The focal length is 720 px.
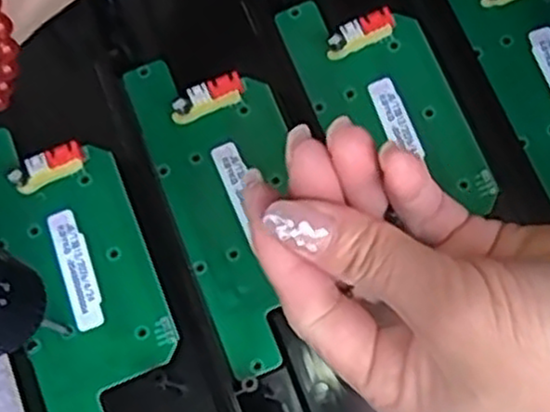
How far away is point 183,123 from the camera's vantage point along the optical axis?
1.026 ft

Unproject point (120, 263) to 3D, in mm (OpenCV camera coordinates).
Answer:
(-59, 23, 295)

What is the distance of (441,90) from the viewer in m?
0.297

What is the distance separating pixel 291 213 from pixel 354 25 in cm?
14.4

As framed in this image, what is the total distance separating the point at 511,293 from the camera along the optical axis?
173 mm

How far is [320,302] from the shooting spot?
0.668ft

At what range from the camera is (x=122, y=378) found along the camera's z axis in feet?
0.922

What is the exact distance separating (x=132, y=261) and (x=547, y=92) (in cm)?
17.9

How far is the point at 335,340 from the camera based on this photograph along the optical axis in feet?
0.665

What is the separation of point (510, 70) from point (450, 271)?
5.67 inches

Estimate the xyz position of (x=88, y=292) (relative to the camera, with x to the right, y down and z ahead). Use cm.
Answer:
(-7.0, 3.4, 29.4)

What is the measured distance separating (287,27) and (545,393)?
20.4 cm

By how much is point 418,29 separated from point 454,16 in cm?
1.6

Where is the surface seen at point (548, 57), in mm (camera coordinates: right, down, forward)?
(113, -62, 293)

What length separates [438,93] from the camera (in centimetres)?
29.7

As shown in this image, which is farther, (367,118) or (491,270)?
(367,118)

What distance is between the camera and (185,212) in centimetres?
29.9

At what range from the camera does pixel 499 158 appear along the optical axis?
0.283 meters

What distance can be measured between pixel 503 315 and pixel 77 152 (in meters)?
0.196
